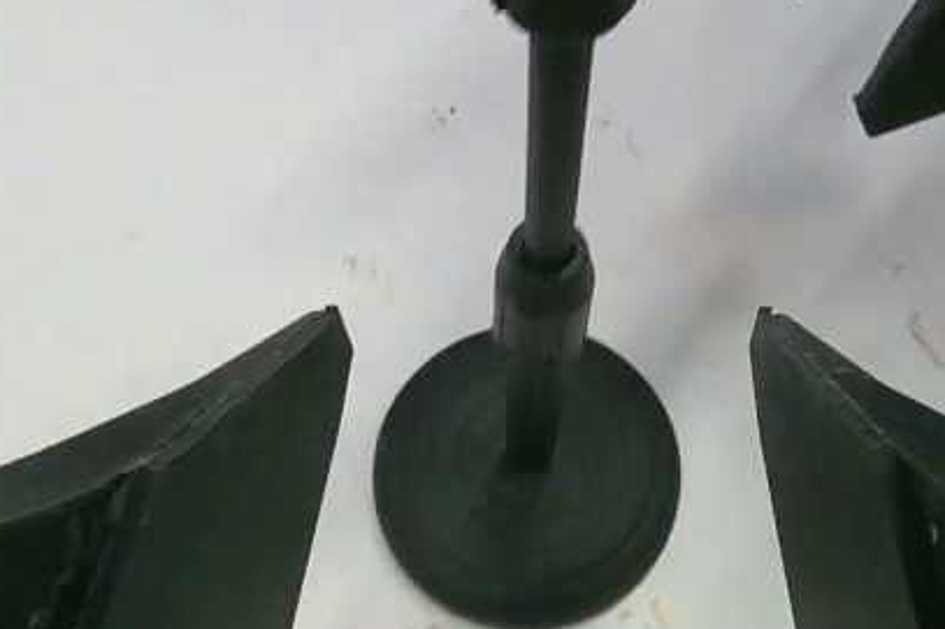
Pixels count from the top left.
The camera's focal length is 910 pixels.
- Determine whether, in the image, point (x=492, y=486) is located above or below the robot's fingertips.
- Point (x=492, y=486) appears below the robot's fingertips in the image.
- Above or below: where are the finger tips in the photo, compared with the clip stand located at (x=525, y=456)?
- In the photo, the finger tips are above the clip stand located at (x=525, y=456).
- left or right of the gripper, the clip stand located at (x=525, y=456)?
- Should be left.
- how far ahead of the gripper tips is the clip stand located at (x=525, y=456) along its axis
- Something like 2.2 inches.
